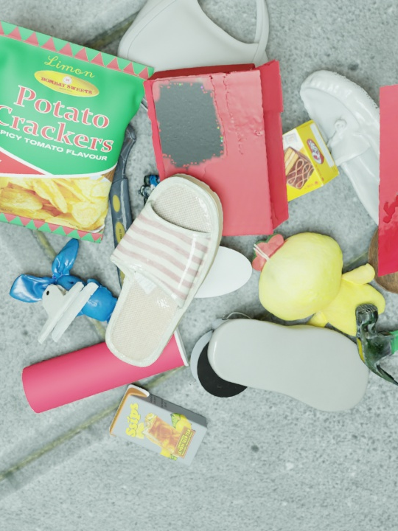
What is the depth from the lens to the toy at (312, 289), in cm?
93.7
